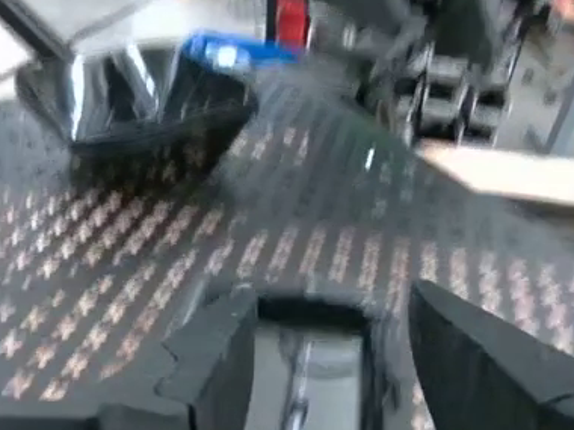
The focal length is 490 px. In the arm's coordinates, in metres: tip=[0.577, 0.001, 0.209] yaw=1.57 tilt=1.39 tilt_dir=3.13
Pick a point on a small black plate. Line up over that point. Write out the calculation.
Small black plate: pixel (308, 370)
Where the gripper would land: (310, 427)
Error right in the picture ~ 0.000 m
Error up in the picture ~ 0.019 m
Picture right, in the arm's axes = (cos(yaw), sin(yaw)) = (cos(1.57), sin(1.57)) = (0.001, 1.000)
Picture up, in the arm's axes = (-sin(yaw), cos(yaw)) = (-1.000, 0.001)
Move = error right * picture right + error up * picture up = 0.000 * (0.001, 1.000) + 0.019 * (-1.000, 0.001) = (-0.019, 0.000) m
Target = tip + move = (0.577, 0.001) + (-0.019, 0.000) = (0.558, 0.001) m
Length of the move = sqrt((-0.019)**2 + 0.000**2) = 0.019 m
Lined up before the move (within 0.02 m)? 0.019 < 0.02, so yes
